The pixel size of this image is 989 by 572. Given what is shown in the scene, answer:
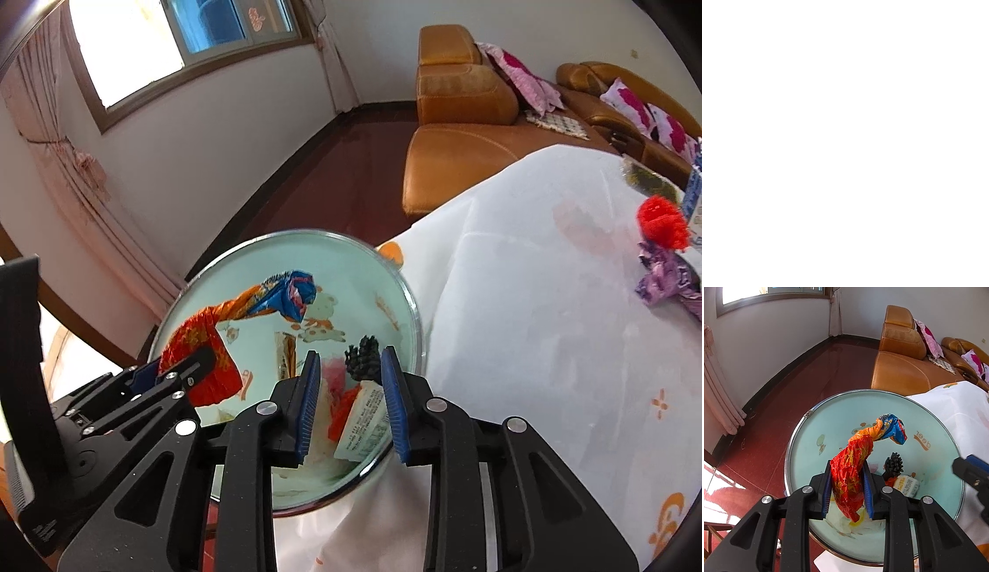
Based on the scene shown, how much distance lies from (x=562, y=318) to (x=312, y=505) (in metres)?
0.17

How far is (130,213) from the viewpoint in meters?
0.76

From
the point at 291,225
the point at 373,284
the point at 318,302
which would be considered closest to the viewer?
the point at 373,284

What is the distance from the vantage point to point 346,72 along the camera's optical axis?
182.0cm

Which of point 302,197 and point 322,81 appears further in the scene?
point 322,81

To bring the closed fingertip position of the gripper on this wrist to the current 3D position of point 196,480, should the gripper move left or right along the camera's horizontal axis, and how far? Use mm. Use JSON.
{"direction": "left", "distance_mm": 40}

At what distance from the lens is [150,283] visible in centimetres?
78.3

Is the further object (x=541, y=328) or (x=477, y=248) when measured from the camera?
(x=477, y=248)

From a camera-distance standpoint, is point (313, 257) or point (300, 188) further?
point (300, 188)

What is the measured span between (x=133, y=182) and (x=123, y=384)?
1024 millimetres

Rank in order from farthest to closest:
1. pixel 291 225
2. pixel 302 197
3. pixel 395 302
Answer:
pixel 302 197, pixel 291 225, pixel 395 302

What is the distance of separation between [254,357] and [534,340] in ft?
0.93

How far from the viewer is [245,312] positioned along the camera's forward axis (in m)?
0.18

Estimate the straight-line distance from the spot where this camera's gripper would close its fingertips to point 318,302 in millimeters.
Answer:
174

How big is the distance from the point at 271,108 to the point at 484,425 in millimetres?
1796

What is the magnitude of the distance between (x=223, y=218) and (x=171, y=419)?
1342 mm

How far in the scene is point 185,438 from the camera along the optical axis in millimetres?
57

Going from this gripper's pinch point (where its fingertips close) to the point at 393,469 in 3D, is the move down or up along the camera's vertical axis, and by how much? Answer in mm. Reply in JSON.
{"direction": "down", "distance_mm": 48}

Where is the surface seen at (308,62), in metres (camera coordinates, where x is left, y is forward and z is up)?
(0.300, 1.540, 1.747)

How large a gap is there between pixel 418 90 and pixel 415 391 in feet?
3.78

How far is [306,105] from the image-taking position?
5.471ft

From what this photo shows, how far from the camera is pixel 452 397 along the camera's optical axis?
0.11 meters

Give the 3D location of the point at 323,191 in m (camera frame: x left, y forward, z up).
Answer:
(0.137, 1.493, 0.556)

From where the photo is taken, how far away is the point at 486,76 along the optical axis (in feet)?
2.39

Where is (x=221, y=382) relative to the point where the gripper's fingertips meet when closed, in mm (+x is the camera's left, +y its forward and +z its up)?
(93, 45, -31)

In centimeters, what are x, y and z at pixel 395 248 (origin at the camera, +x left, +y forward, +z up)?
(-8.7, 47.9, 7.2)

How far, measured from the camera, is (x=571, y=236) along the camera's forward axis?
0.493 feet
